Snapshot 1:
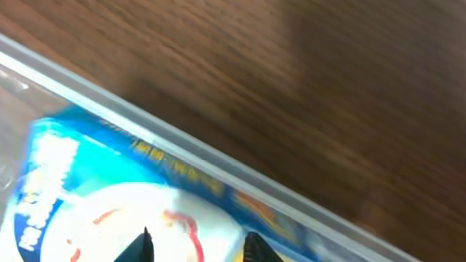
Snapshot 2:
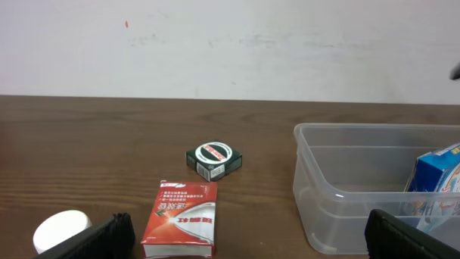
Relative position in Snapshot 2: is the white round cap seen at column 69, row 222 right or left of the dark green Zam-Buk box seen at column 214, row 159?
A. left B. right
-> A
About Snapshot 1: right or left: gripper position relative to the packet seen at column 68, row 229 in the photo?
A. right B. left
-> A
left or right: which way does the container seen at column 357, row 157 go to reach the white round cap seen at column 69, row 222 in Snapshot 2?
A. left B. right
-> A
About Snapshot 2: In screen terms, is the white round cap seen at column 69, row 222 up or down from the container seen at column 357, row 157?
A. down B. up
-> A
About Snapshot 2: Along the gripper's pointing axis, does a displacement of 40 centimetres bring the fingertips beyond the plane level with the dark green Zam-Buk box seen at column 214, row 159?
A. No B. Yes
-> B
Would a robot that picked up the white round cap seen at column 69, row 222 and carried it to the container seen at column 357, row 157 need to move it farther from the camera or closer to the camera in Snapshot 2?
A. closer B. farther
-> B
